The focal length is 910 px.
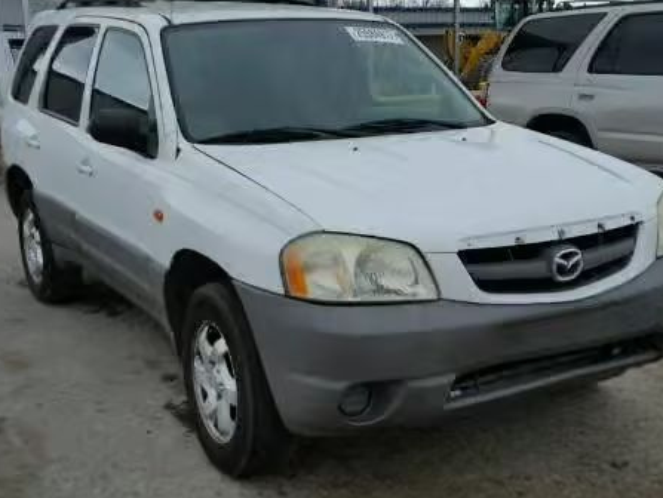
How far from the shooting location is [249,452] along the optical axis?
10.7 feet

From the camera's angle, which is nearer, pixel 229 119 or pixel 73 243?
pixel 229 119

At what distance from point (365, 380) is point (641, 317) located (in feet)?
3.52

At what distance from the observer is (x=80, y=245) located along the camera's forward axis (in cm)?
480

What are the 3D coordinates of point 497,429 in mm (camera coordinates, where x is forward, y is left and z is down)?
(3922, -714, 776)

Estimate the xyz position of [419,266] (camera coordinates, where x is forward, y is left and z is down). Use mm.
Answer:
(2920, -280, 55)

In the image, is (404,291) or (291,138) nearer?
(404,291)

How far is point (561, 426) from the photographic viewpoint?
395 cm

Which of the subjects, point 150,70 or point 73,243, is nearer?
point 150,70

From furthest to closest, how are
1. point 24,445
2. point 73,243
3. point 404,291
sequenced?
1. point 73,243
2. point 24,445
3. point 404,291

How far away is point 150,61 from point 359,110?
96 cm

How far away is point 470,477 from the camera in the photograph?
3497 mm

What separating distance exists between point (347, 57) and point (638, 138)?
4.17 m

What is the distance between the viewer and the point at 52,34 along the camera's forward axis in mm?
5527

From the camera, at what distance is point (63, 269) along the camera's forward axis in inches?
216

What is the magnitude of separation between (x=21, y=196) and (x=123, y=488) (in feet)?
10.3

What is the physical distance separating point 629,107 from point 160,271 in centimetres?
524

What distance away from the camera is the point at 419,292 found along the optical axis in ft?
9.52

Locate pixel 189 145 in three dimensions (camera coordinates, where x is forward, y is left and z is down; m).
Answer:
(3.69, 0.58, -0.42)

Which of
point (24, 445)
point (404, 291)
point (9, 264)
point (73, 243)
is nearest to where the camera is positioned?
point (404, 291)

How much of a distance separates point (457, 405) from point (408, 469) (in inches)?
27.7

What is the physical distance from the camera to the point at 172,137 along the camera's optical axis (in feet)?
12.4

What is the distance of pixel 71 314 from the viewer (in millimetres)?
5635
